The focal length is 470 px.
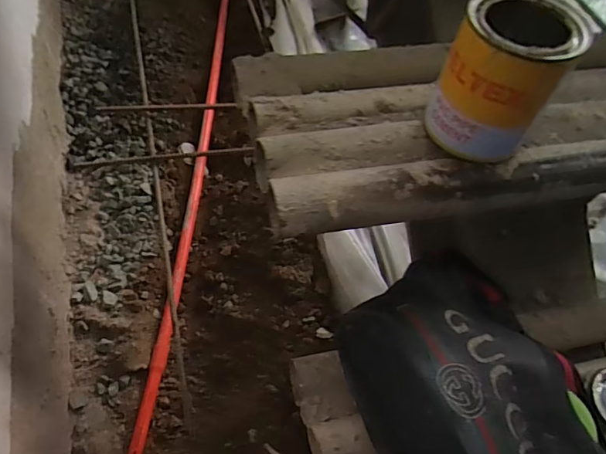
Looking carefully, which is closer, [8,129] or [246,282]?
[8,129]

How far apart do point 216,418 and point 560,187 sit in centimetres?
53.6

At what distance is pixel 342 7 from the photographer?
4.107 feet

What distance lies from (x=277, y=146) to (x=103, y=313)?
51.4cm

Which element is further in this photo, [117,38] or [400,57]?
[117,38]

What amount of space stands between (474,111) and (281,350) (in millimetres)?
468

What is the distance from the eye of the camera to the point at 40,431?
540 mm

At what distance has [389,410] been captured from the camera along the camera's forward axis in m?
0.37

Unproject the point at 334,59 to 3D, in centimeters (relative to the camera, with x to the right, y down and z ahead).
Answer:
(2.9, -16.2, 47.6)

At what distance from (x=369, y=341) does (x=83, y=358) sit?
0.52 m

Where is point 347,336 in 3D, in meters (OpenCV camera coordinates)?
(0.039, 0.099, 0.421)

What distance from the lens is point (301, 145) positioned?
395 millimetres

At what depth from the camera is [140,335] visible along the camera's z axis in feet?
2.49

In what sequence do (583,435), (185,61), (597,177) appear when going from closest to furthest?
(583,435) < (597,177) < (185,61)

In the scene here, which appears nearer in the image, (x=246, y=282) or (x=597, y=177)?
(x=597, y=177)

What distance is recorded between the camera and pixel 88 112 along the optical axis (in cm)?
101.8

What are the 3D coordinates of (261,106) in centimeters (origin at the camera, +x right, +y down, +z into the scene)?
(-3.7, -10.3, 41.8)

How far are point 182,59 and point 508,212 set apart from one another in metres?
0.90

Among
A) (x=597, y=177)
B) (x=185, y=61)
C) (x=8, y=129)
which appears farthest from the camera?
(x=185, y=61)

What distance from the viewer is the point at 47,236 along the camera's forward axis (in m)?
0.72

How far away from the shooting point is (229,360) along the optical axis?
742 mm

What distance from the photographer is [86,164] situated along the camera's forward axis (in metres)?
0.95

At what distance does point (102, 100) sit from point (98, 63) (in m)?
0.13
